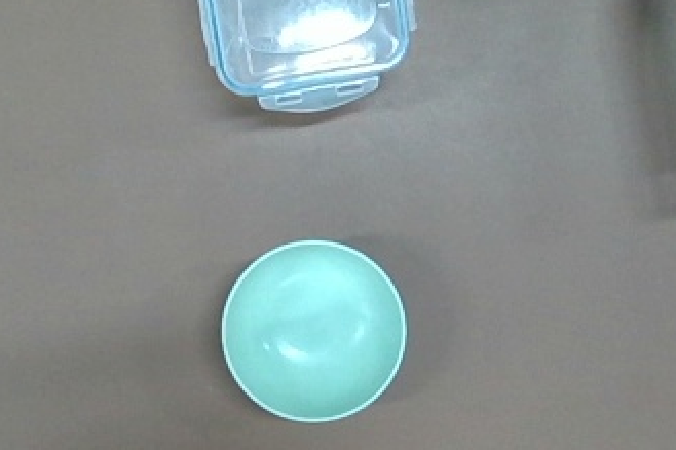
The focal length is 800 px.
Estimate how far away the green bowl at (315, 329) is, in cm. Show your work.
True size ≈ 13.6 cm
Edge pixels: (222, 331), (405, 331)
Apparent size = 405 − 222 = 183 px
Depth = focal length × true size / apparent size = 800 × 13.6 / 183 = 59.5 cm
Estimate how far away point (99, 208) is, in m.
0.606
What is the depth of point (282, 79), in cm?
53.7
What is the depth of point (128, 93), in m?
0.592
